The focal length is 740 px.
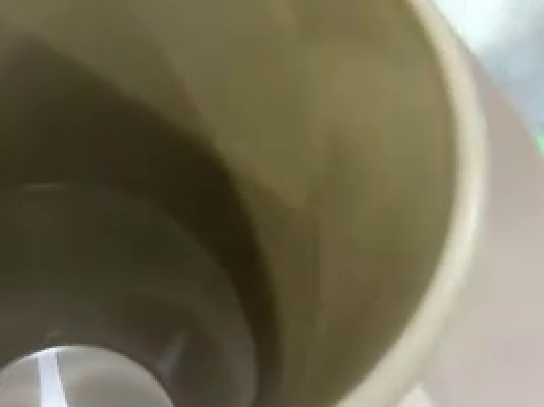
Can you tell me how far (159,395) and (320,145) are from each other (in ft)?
0.250

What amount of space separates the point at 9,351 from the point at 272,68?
0.088 meters

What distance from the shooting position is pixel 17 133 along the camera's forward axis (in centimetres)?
13.0

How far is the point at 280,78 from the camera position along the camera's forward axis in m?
0.110

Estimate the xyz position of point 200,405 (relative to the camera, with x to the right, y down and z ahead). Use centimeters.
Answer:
(-1.4, 4.3, 15.1)

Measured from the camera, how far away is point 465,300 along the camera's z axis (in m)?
0.349

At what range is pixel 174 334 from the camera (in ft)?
0.507

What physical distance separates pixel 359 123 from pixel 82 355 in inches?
3.59

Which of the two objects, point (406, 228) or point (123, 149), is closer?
point (406, 228)

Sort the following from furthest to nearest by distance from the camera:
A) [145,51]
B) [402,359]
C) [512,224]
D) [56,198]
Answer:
[512,224] → [56,198] → [145,51] → [402,359]

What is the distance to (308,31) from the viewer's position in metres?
0.101

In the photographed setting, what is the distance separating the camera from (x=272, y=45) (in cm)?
10.8

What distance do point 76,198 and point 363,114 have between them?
7.2 centimetres

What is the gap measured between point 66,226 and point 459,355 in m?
0.236

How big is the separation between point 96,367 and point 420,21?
4.30 inches

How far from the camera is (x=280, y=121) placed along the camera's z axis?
11.5 centimetres

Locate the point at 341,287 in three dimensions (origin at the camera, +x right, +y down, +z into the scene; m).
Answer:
(0.010, 0.012, 0.106)

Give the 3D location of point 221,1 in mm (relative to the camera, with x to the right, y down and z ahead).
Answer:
(-7, -30, 107)

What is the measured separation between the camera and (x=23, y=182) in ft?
0.463

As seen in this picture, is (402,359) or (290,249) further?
(290,249)

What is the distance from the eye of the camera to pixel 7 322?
149 mm

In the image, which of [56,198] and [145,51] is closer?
[145,51]

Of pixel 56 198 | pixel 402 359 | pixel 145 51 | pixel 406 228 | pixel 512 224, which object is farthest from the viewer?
pixel 512 224
